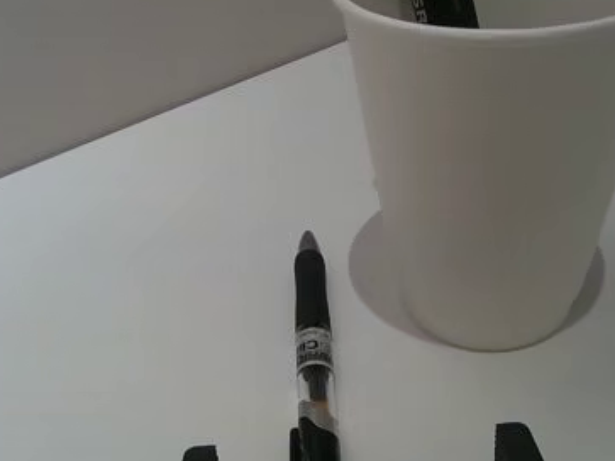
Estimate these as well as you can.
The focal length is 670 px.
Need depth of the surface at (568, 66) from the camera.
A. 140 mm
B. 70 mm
A
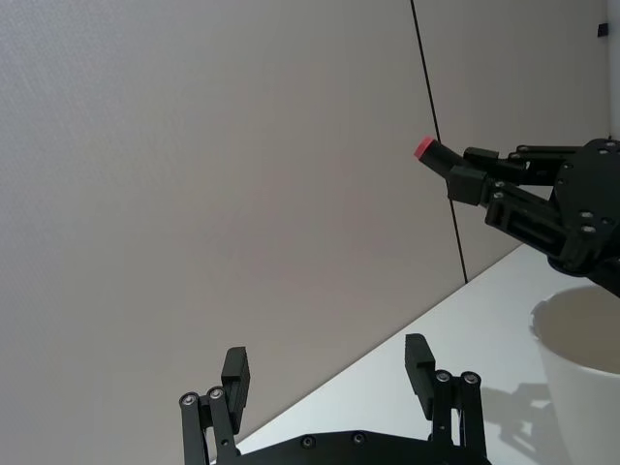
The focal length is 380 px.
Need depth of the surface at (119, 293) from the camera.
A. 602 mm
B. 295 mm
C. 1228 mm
B
